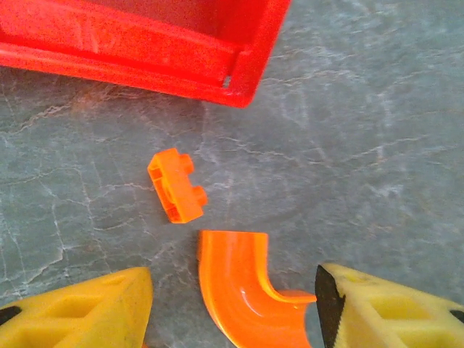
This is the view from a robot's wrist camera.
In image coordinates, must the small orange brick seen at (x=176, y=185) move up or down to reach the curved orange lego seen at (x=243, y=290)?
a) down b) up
a)
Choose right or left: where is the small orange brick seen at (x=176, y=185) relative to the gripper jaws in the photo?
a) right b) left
b)
